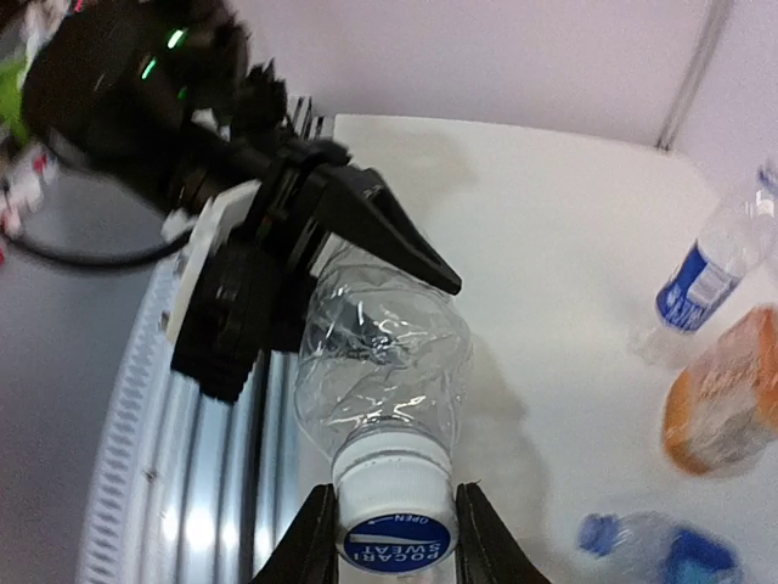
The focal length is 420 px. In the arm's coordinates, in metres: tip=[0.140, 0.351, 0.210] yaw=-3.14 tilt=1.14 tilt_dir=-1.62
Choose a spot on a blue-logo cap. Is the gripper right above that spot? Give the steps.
Blue-logo cap: at (390, 544)
Going straight down, the gripper lands at: (396, 504)
Error right in the image ~ -0.002 m
Error up in the image ~ -0.011 m
Image right, in the arm's axes = (cos(yaw), sin(yaw)) = (cos(-3.14), sin(-3.14)) = (-1.000, -0.002)
Image up, in the arm's axes = (-sin(yaw), cos(yaw)) = (0.002, -1.000)
Move = error right * image right + error up * image up = -0.002 * (-1.000, -0.002) + (-0.011) * (0.002, -1.000) = (0.002, 0.011) m
Goal = tip + move = (0.140, 0.351) + (0.002, 0.011) = (0.142, 0.362) m
Distance to move = sqrt(0.002**2 + 0.011**2) = 0.011 m
Lined up (within 0.02 m)? 0.011 < 0.02, so yes
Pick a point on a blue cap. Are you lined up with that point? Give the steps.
Blue cap: at (598, 534)
Going straight down, the gripper lands at: (396, 504)
Error right in the image ~ 0.165 m
Error up in the image ~ -0.002 m
Image right, in the arm's axes = (cos(yaw), sin(yaw)) = (cos(-3.14), sin(-3.14)) = (-1.000, -0.002)
Image up, in the arm's axes = (-sin(yaw), cos(yaw)) = (0.002, -1.000)
Move = error right * image right + error up * image up = 0.165 * (-1.000, -0.002) + (-0.002) * (0.002, -1.000) = (-0.165, 0.002) m
Goal = tip + move = (0.140, 0.351) + (-0.165, 0.002) = (-0.025, 0.353) m
Distance to move = sqrt((-0.165)**2 + 0.002**2) = 0.165 m
Lined up (within 0.02 m)? 0.165 >= 0.02, so no
